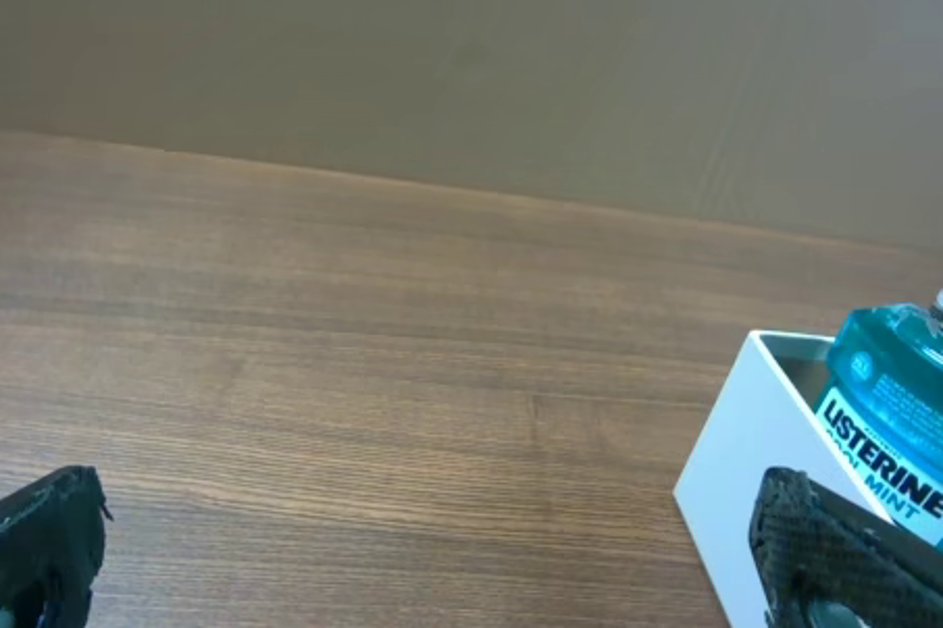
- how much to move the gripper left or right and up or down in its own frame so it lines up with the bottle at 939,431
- right 0.168 meters, down 0.075 meters
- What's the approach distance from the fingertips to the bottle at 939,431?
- 0.103 meters
